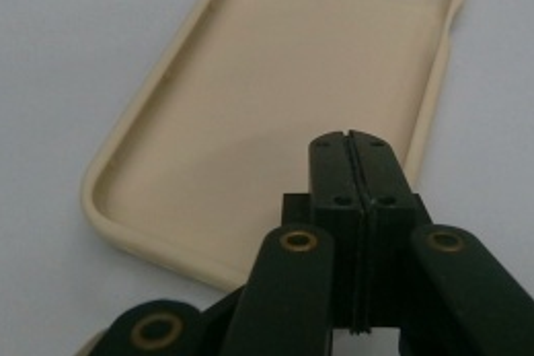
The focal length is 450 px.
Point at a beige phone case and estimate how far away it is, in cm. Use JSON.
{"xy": [304, 56], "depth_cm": 14.9}
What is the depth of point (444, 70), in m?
0.15
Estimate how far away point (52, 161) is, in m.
0.13
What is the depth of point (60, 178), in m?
0.12
